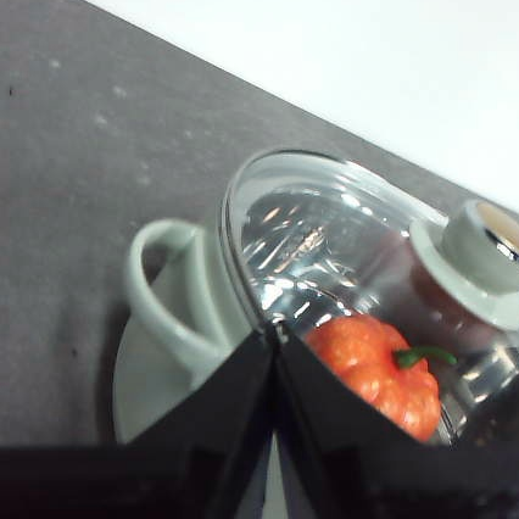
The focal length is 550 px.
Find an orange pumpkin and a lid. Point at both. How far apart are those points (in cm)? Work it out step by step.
Orange pumpkin: at (373, 367), depth ≈ 28.3 cm
Lid: at (361, 252), depth ≈ 38.2 cm
Difference in the image plane ≈ 5.5 cm
Depth difference = 38.2 - 28.3 = 9.9 cm
Straight-line distance = sqrt(difference in the image plane^2 + depth difference^2) = sqrt(5.5^2 + 9.9^2) = 11.3 cm
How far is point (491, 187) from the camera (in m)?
1.07
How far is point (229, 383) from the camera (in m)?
0.10
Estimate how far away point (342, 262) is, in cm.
38.4
